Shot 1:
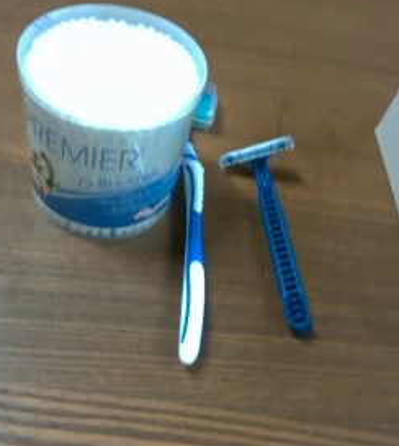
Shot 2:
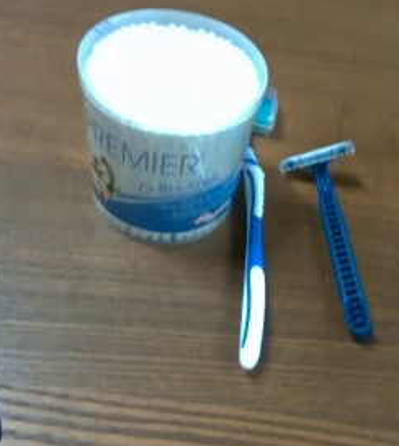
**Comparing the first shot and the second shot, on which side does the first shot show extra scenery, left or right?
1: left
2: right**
2: right

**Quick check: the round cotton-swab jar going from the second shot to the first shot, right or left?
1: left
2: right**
1: left

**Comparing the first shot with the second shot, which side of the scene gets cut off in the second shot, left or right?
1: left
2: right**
2: right

